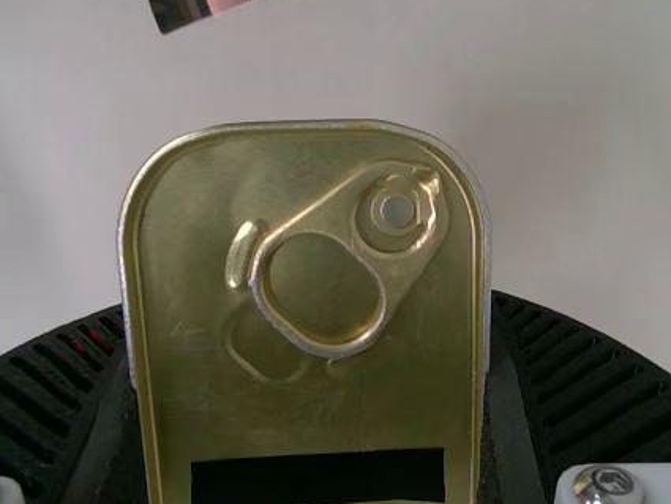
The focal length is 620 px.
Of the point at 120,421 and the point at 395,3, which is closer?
the point at 120,421

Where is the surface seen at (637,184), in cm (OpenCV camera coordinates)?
(11.8, -2.7, 23.7)

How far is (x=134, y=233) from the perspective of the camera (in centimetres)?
9.0

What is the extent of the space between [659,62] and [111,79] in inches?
8.64

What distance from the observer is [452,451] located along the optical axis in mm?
94

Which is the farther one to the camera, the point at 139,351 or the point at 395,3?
the point at 395,3

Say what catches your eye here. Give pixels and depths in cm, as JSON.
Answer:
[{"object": "tin", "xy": [311, 364], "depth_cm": 9.3}]

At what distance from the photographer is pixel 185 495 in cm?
9.4

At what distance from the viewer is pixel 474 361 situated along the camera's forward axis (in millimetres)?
93

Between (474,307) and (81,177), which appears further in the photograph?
(81,177)

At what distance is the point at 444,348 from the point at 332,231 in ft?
0.080

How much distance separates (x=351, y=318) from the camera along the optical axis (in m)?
0.092

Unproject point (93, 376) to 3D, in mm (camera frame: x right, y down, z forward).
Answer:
(-35, 18, 92)

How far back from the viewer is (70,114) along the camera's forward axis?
263 millimetres

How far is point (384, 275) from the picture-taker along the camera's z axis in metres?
0.091

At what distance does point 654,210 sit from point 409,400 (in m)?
0.186

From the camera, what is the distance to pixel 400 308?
92mm
